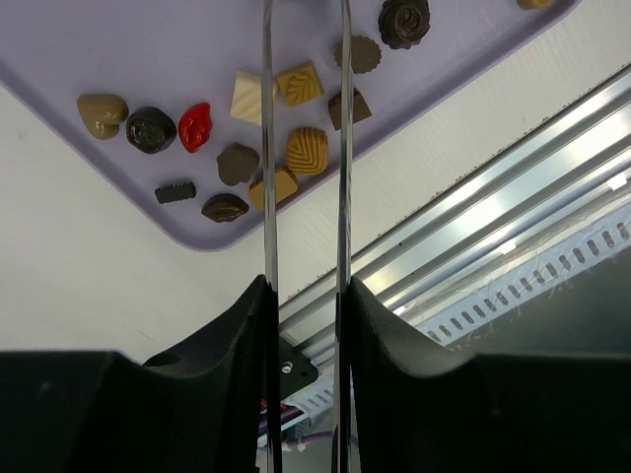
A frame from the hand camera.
Query: Along the line the hand is pointing, how far ahead of the fingertips does the chocolate located at 307,148 lie?
Options: 1.6 cm | 3.1 cm | 11.3 cm | 5.9 cm
Result: 11.3 cm
